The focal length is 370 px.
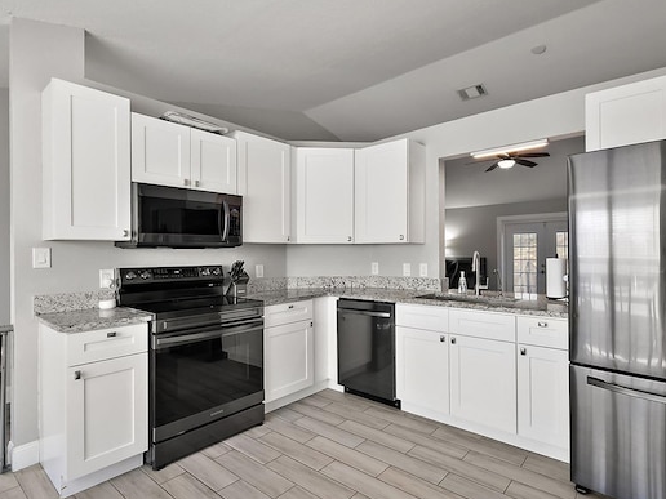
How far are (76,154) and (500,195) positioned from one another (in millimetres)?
6315

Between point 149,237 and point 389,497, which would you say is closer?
point 389,497

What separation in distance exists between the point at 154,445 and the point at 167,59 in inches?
108

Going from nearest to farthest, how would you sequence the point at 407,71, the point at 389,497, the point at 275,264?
the point at 389,497 → the point at 407,71 → the point at 275,264

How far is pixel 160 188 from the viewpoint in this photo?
9.01 feet

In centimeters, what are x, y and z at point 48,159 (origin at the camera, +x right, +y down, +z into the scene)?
(-174, -56, 247)

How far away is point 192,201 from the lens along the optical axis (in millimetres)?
2911

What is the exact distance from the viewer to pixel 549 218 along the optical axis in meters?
6.16

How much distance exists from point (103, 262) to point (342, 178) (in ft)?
6.88

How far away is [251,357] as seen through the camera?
9.45 feet

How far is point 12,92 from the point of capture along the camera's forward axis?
245 centimetres

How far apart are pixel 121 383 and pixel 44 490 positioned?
0.68 m

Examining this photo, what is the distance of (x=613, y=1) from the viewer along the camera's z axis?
2.23 meters

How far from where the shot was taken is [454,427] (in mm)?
2729

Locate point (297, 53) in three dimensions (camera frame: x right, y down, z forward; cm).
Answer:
(-26, -151, 292)

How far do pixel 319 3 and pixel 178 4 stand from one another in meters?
0.84

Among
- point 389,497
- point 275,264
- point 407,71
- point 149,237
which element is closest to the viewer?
point 389,497

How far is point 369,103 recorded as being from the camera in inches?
154

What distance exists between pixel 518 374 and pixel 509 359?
4.3 inches

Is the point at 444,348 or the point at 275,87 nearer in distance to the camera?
the point at 444,348

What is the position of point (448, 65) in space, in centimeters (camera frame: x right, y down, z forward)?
(97, -154, 306)

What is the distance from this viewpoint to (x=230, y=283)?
3.43 meters

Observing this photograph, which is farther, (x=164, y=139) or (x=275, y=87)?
(x=275, y=87)
